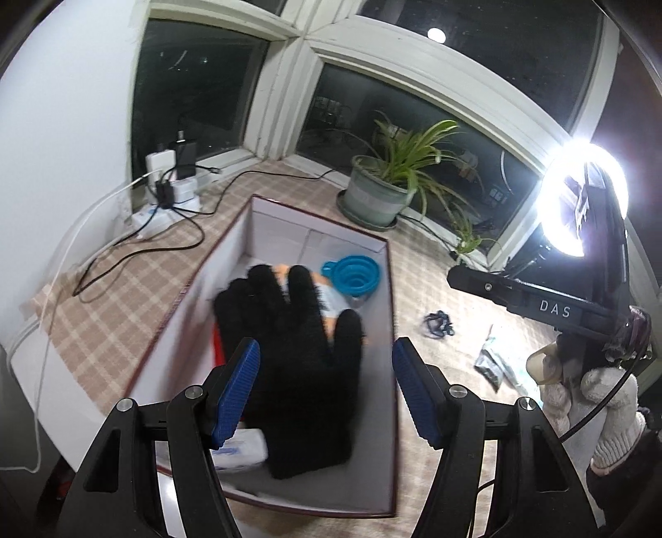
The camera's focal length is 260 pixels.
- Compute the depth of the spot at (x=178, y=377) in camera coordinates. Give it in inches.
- 8 inches
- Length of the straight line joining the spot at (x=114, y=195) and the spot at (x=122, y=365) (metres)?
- 0.23 metres
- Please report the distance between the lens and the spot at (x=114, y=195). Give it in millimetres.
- 252 millimetres
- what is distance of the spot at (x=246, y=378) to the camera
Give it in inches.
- 4 inches
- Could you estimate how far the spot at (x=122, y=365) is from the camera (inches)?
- 8 inches
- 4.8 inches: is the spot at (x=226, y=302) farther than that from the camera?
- yep
